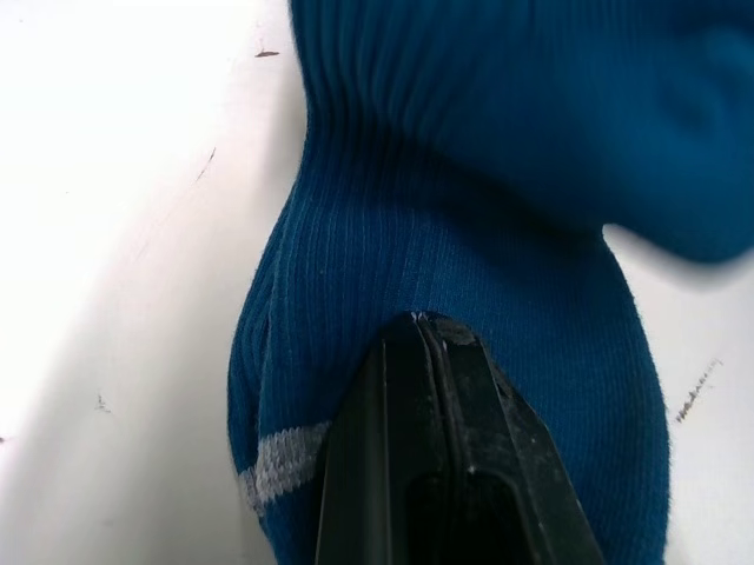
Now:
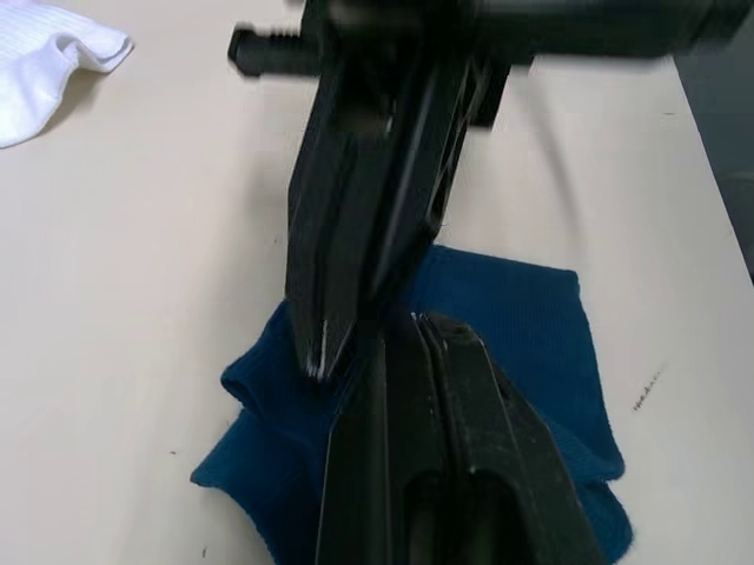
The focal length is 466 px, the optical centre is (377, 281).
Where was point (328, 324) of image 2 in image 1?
moved
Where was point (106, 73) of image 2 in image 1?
out of view
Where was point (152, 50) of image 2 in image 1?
out of view
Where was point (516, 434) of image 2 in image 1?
on the gripper
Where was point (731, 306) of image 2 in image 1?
out of view
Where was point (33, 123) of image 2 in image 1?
out of view
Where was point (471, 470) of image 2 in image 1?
on the gripper
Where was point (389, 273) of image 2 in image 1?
moved
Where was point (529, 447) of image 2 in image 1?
on the gripper
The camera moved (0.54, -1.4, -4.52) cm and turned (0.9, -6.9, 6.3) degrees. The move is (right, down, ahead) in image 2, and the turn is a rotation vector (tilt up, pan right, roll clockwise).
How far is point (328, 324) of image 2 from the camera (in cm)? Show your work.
Match in image 1: it moved, so can't triangulate
Estimated depth ~ 8.9 cm
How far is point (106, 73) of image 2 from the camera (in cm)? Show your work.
Match in image 1: out of view, so can't triangulate
Estimated depth ~ 25.3 cm
